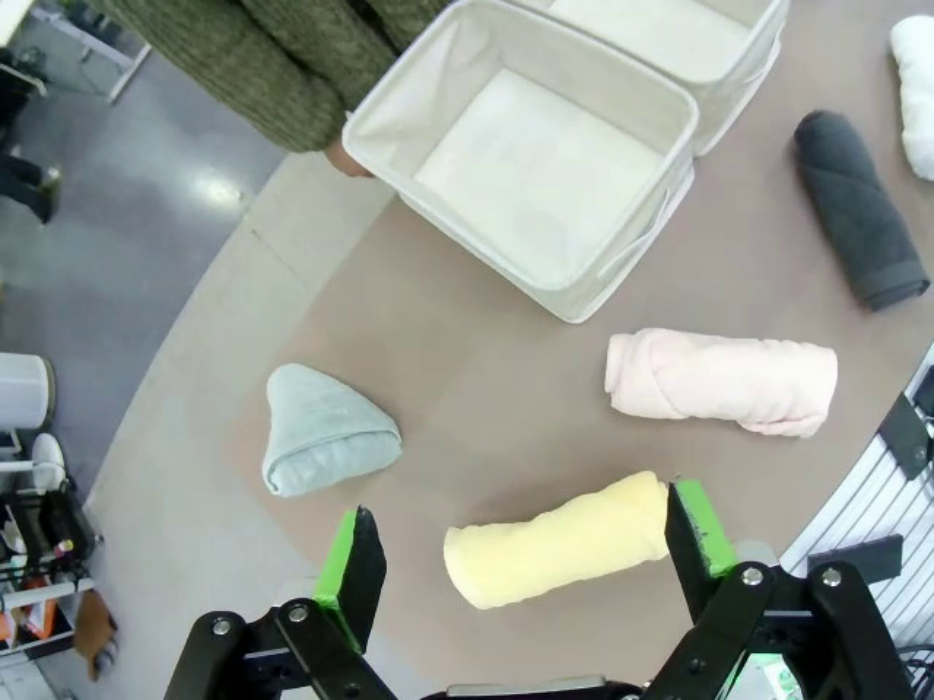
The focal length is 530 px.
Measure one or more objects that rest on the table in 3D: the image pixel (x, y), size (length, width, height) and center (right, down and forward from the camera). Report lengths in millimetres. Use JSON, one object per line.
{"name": "dark gray rolled towel", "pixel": [873, 242], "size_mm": [203, 80, 77], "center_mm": [386, -140, 421]}
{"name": "pink rolled towel", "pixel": [769, 387], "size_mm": [212, 82, 82], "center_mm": [233, 30, 452]}
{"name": "light blue folded towel", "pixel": [324, 433], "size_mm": [183, 67, 199], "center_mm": [-169, 58, 516]}

